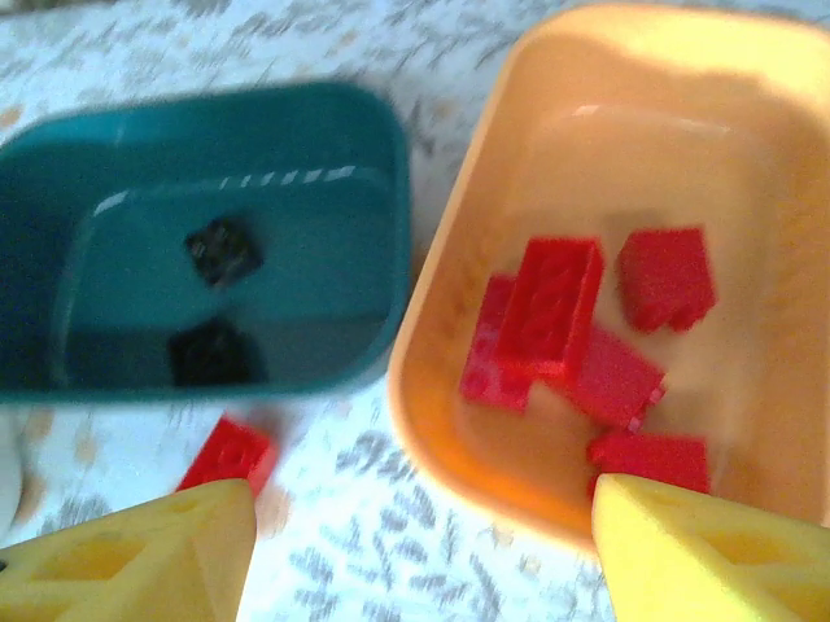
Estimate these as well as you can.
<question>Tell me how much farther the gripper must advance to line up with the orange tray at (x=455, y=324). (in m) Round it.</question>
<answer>approx. 0.16 meters</answer>
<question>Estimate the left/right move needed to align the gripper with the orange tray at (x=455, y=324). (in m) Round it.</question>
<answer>0.02 meters right</answer>
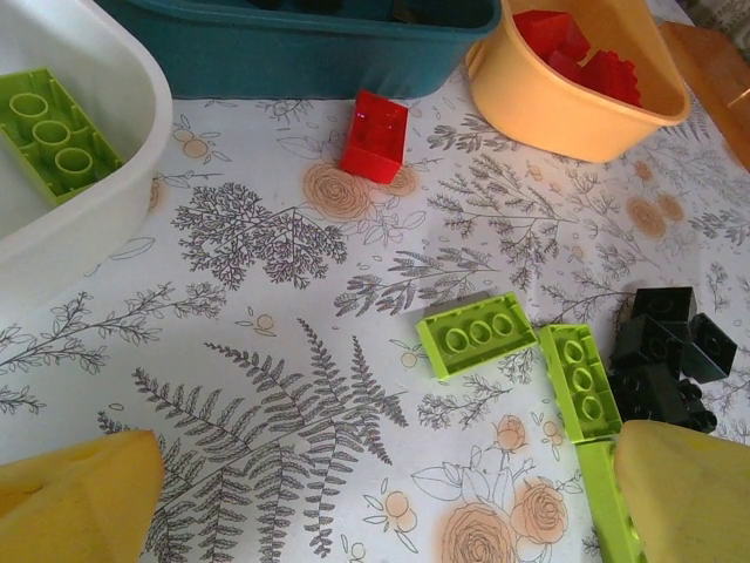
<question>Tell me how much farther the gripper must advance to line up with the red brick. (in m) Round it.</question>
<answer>approx. 0.20 meters</answer>
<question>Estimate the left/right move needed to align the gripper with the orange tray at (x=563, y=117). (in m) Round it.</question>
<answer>0.12 meters right</answer>
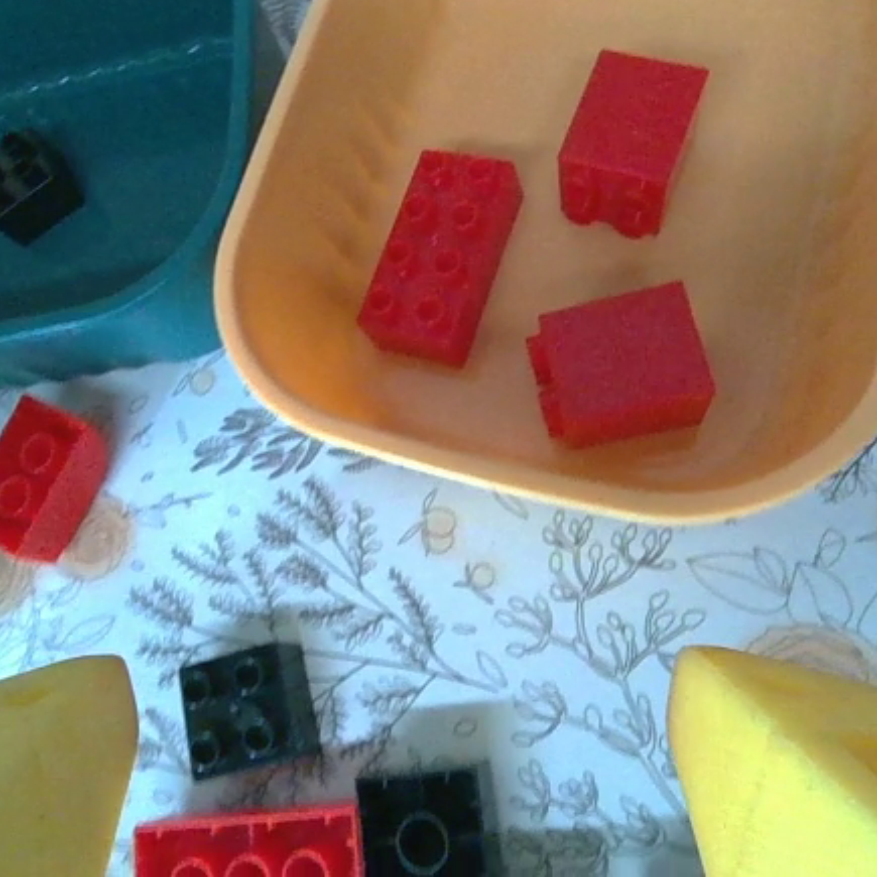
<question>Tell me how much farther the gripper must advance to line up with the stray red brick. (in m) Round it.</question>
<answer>approx. 0.15 meters</answer>
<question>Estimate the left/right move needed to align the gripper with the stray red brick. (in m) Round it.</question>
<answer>0.12 meters left</answer>
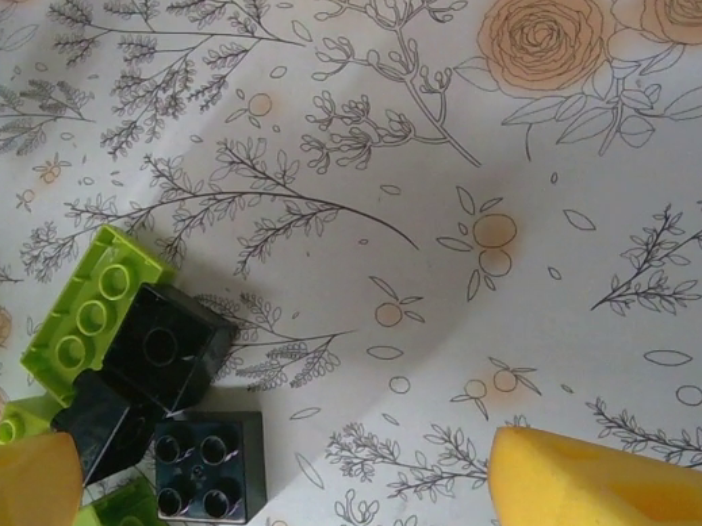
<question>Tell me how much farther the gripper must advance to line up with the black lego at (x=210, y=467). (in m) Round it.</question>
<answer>approx. 0.05 meters</answer>
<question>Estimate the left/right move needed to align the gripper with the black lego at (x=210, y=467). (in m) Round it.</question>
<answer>0.02 meters left</answer>
